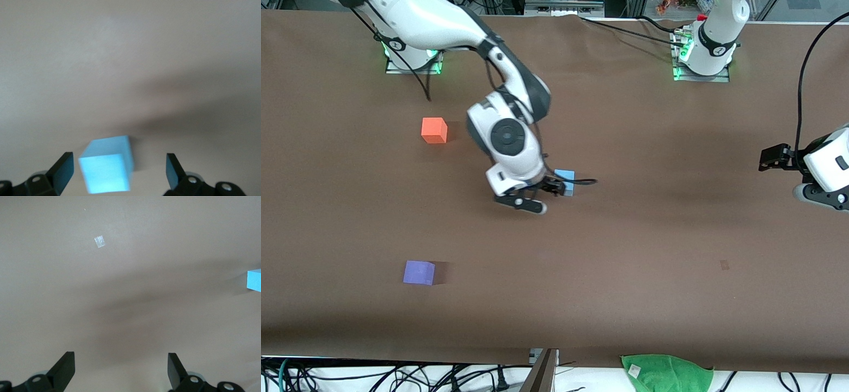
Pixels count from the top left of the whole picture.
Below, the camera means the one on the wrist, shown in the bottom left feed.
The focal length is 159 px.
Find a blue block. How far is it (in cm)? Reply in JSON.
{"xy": [254, 281], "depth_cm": 51.2}
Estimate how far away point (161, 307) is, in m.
0.54
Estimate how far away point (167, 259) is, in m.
0.49
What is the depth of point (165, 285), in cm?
51.8
